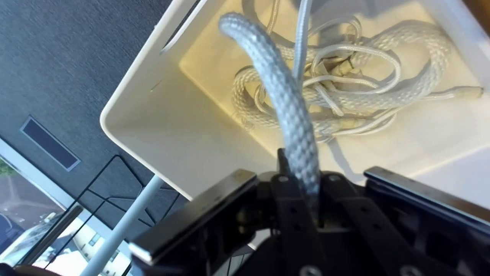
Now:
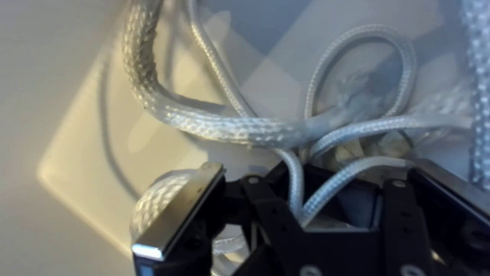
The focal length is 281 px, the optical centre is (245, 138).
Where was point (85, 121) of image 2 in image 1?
[207, 40]
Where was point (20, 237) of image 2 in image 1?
[178, 96]
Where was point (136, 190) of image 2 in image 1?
[231, 78]
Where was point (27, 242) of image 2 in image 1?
[181, 98]
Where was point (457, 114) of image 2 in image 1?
[389, 58]
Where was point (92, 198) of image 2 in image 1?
[206, 79]
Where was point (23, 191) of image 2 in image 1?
[173, 73]
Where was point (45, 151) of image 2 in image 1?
[184, 53]
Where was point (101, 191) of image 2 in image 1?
[212, 77]
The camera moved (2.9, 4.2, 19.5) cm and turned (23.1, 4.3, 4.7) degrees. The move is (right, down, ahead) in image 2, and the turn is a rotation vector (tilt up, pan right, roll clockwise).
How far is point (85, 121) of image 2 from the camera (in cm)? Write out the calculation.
Match in image 1: (207, 40)
Lens distortion: small
With the camera's turn undone = (207, 40) rotated by (-23.1, -4.3, -4.7) degrees = (185, 161)
Shift in x = 185 - 85 = 100 px
Pixels from centre = 185 - 245 = -60 px
Depth = (focal length * move right - pixels from centre * move ahead) / shift = (281 * 2.9 - (-60) * 19.5) / 100 = (814.9 - (-1170)) / 100 = 1984.9 / 100 = 19.8 cm
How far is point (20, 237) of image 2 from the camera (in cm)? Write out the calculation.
Match in image 1: (178, 96)
Lens distortion: small
With the camera's turn undone = (178, 96) rotated by (-23.1, -4.3, -4.7) degrees = (154, 218)
Shift in x = 154 - 20 = 134 px
Pixels from centre = 154 - 245 = -91 px
Depth = (focal length * move right - pixels from centre * move ahead) / shift = (281 * 2.9 - (-91) * 19.5) / 134 = (814.9 - (-1774.5)) / 134 = 2589.4 / 134 = 19.3 cm
